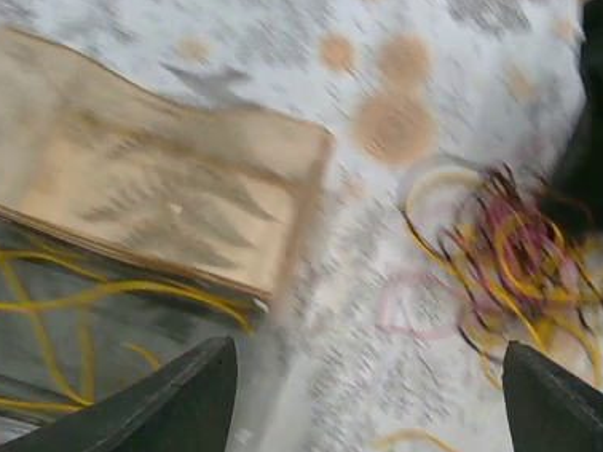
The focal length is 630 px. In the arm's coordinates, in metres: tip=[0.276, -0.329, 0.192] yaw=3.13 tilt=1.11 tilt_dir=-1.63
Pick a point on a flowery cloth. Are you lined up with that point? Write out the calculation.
Flowery cloth: pixel (390, 18)
Going straight down, the gripper lands at: (346, 394)
Error right in the picture ≈ 0.023 m
Error up in the picture ≈ 0.213 m
Picture right, in the arm's axes = (cos(yaw), sin(yaw)) = (cos(3.13), sin(3.13)) = (-1.000, 0.012)
Picture up, in the arm's axes = (-sin(yaw), cos(yaw)) = (-0.012, -1.000)
Move = error right × picture right + error up × picture up = 0.023 × (-1.000, 0.012) + 0.213 × (-0.012, -1.000) = (-0.026, -0.213) m
Target = tip + move = (0.276, -0.329) + (-0.026, -0.213) = (0.250, -0.542) m
Distance to move = √((-0.026)² + (-0.213)²) = 0.215 m
Lined up (within 0.02 m)? 0.215 ≥ 0.02, so no
